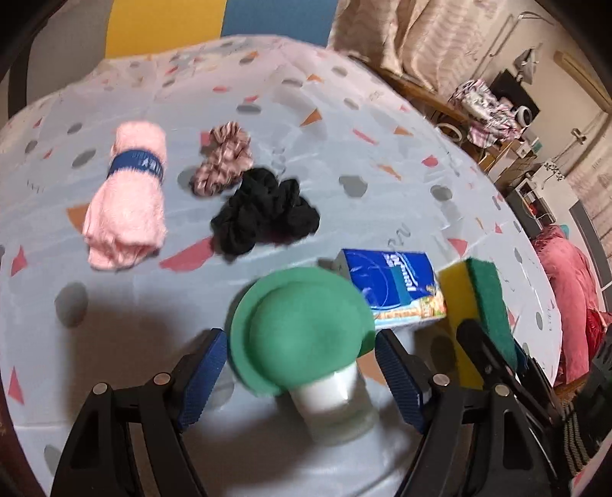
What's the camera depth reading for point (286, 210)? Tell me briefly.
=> Maybe 4.9 inches.
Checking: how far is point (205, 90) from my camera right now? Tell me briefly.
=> Close to 11.0 inches.
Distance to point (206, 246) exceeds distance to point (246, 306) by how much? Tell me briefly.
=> 0.9 inches.
